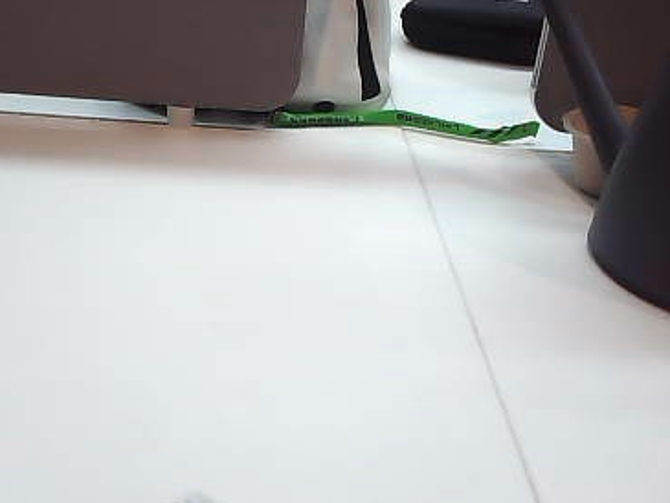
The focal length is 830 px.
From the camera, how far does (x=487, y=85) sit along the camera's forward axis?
93.7 centimetres

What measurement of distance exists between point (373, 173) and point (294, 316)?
23.4cm

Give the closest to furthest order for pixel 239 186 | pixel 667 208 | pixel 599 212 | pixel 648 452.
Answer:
pixel 648 452 < pixel 667 208 < pixel 599 212 < pixel 239 186

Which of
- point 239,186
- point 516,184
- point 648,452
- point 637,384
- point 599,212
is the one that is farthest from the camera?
point 516,184

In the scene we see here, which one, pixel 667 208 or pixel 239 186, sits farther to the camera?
pixel 239 186

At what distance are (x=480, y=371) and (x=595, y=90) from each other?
0.272 meters

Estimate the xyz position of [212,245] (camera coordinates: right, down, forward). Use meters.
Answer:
(-0.079, -0.004, 0.535)

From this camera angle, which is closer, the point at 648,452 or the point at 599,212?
the point at 648,452

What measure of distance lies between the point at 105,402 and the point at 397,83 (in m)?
0.611

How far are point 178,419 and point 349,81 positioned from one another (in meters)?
0.471

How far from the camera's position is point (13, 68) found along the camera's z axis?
0.685 m

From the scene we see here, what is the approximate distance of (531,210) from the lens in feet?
2.088

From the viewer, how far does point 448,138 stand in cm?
76.5

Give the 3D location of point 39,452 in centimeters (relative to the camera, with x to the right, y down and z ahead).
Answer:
(-12.5, 8.5, 35.3)

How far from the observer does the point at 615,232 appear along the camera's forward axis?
0.550 meters

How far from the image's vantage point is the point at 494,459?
0.384 m

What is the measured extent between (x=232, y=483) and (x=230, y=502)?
0.035 feet

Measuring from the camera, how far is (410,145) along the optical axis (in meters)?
0.740

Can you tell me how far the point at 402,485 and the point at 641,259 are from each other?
248 mm

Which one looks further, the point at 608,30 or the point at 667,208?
the point at 608,30

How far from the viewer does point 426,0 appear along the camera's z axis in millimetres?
1084

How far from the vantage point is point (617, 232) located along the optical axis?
54.8 centimetres

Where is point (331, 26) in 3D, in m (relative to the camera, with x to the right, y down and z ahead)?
(-0.003, -0.207, 0.758)
